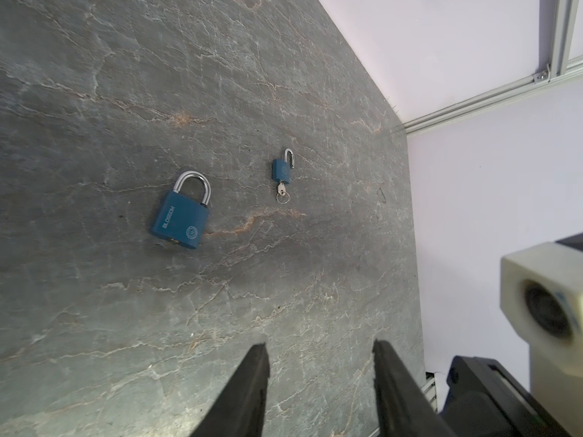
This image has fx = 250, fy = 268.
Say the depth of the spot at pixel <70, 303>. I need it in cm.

roughly 17.7 centimeters

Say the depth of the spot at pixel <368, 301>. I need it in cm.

roughly 46.3 centimeters

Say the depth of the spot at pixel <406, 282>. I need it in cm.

roughly 62.4 centimeters

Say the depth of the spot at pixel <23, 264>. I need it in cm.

roughly 16.5 centimeters

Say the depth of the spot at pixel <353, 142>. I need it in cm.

roughly 50.8 centimeters

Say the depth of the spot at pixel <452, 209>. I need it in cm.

roughly 69.9 centimeters

